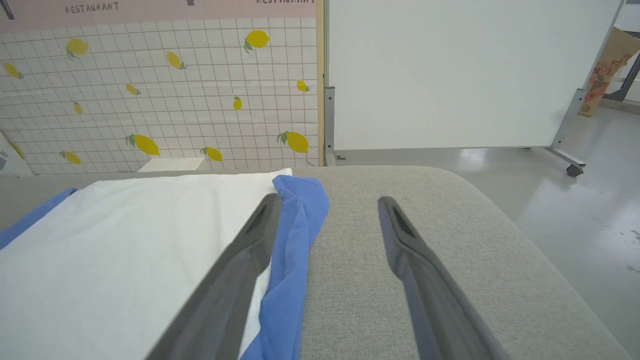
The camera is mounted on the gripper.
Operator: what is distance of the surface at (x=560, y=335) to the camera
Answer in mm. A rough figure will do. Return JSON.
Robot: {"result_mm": 225}
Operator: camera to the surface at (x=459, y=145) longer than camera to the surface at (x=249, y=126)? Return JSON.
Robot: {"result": true}
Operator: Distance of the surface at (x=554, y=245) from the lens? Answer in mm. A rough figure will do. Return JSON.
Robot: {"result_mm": 779}
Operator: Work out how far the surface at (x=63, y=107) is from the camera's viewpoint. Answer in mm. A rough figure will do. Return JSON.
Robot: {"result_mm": 866}
